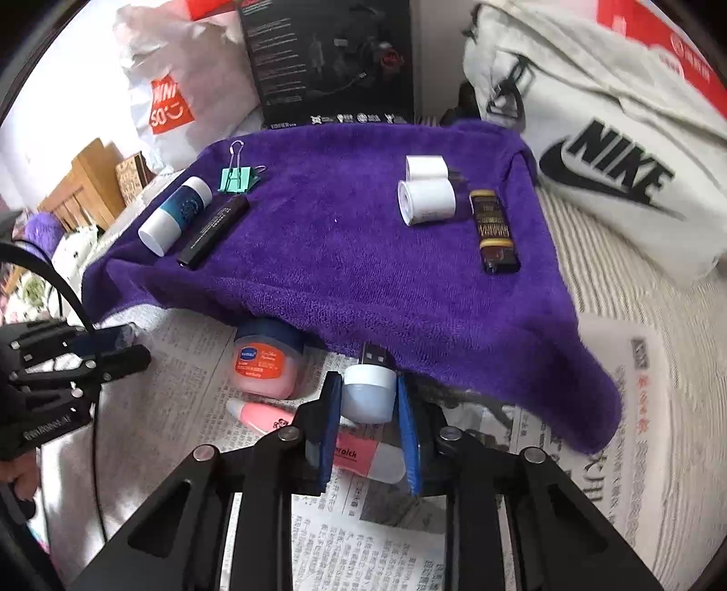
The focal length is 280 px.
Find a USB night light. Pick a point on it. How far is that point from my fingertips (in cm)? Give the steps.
Where the fingertips would meet: pixel (372, 386), depth ≈ 12.9 cm
USB night light: pixel (367, 393), depth ≈ 10.7 cm
Ahead = object depth - fingertip depth = 10.7 - 12.9 = -2.2 cm
Right of the fingertips ≈ -0.2 cm
Down from the fingertips ≈ -0.3 cm
Straight-line distance = √(ahead² + right² + down²) = √((-2.2)² + (-0.2)² + (-0.3)²) = 2.2 cm
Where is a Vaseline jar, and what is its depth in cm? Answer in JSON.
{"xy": [266, 364], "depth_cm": 11.8}
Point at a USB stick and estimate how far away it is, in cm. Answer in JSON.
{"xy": [375, 353], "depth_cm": 11.5}
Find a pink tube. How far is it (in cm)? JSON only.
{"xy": [356, 453], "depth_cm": 10.2}
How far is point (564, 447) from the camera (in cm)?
9.8
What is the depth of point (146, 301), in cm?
17.1
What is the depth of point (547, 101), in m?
0.141
